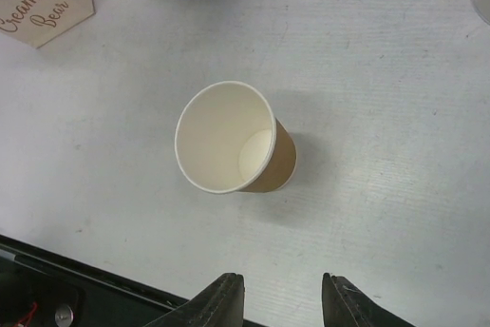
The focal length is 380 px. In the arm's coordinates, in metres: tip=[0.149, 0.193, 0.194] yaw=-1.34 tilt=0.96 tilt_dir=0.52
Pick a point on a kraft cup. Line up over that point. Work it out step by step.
Kraft cup: at (232, 144)
Going straight down, the gripper lands at: (360, 250)
Error right in the picture ≈ -0.123 m
Error up in the picture ≈ 0.101 m
Picture right, in the arm's axes = (cos(yaw), sin(yaw)) = (cos(-1.34), sin(-1.34)) = (0.229, -0.973)
Picture up, in the arm's axes = (-sin(yaw), cos(yaw)) = (0.973, 0.229)
Move = error right × picture right + error up × picture up = -0.123 × (0.229, -0.973) + 0.101 × (0.973, 0.229) = (0.070, 0.143) m
Goal = tip + move = (0.149, 0.193) + (0.070, 0.143) = (0.219, 0.336) m
Distance to move = √(0.070² + 0.143²) = 0.159 m
Lined up before moving (within 0.02 m)? 0.159 ≥ 0.02, so no
